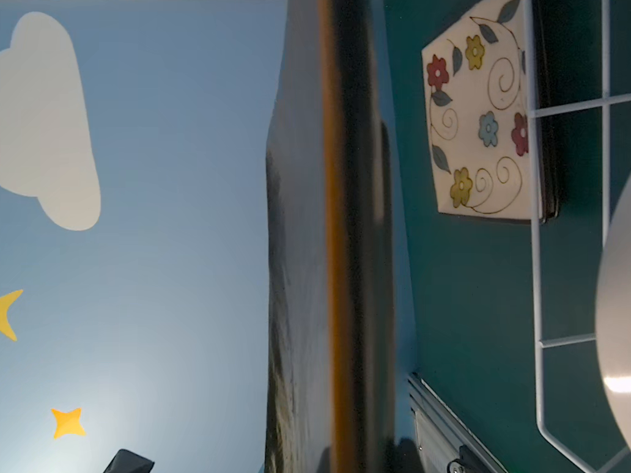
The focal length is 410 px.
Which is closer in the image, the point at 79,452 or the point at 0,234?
the point at 0,234

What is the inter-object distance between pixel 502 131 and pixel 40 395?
2.648 ft

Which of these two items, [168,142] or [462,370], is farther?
[168,142]

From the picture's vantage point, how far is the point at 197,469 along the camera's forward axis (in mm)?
808

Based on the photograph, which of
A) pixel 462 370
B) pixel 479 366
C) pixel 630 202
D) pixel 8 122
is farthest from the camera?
pixel 8 122

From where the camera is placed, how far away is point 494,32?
0.390 meters

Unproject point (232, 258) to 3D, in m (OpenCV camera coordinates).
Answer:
(-0.147, 0.035, 0.770)

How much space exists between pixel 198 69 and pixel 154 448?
639mm

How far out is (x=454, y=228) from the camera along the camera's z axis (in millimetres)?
575

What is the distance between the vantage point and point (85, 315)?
2.418ft

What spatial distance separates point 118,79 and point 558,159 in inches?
26.16

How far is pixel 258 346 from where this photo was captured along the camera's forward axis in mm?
800

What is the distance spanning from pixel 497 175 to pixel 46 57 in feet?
2.271

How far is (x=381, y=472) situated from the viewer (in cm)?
6.8

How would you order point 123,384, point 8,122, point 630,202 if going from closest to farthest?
point 630,202 < point 8,122 < point 123,384

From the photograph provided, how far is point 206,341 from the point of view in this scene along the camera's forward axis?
0.780 m

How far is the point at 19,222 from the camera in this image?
2.303ft

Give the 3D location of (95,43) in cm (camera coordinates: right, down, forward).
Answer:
(-34.6, -29.0, 68.8)

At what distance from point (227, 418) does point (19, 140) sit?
0.561m

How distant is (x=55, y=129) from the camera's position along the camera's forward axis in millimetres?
695

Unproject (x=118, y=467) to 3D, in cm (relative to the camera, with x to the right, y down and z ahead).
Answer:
(-10.1, 11.2, 22.8)

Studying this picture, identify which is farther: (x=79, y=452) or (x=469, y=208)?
(x=79, y=452)

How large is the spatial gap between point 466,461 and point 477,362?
167 millimetres
